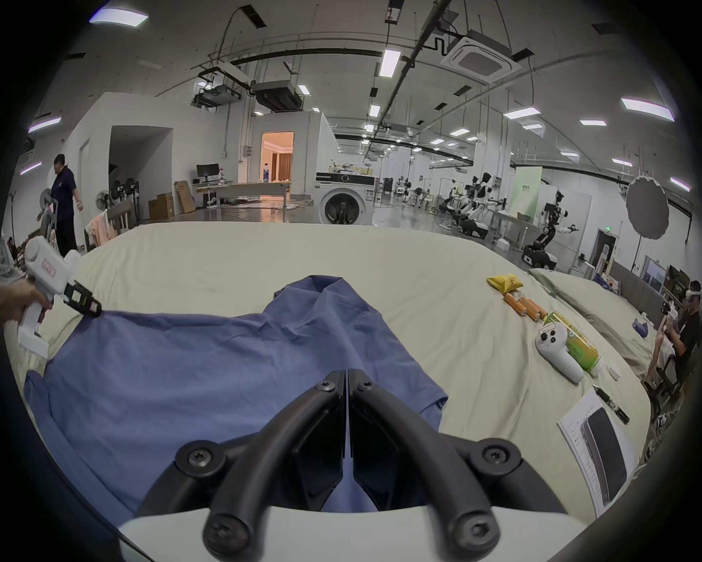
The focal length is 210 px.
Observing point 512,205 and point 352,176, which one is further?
point 512,205

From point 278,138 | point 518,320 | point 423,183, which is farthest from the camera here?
point 423,183

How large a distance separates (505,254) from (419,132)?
245.83 inches

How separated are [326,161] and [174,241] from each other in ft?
25.089

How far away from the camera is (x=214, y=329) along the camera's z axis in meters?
0.262

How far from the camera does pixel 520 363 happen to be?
0.805 feet

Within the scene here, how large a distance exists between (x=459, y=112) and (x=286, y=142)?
257.59 inches

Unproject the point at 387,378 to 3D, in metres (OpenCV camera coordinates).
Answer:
(0.042, 0.111, 0.220)

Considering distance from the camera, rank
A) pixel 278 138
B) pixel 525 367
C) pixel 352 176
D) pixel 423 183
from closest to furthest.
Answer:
pixel 525 367, pixel 352 176, pixel 278 138, pixel 423 183

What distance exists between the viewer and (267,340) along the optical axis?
0.867 ft

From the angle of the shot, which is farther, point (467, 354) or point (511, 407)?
point (467, 354)

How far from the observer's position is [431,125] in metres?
6.356

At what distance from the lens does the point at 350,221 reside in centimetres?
214.0

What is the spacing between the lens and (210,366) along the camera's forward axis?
0.681 feet

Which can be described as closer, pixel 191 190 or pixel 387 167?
pixel 191 190

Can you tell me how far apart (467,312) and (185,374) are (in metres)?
0.475

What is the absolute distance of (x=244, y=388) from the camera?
194 mm

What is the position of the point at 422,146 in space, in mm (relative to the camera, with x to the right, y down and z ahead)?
(2715, -5147, 6555)

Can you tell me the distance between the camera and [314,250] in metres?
0.593

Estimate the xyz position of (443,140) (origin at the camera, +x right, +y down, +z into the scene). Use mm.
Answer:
(3656, -5586, 6466)

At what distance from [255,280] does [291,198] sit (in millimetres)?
6804

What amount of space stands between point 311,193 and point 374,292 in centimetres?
682.8

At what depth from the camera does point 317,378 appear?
0.223 meters
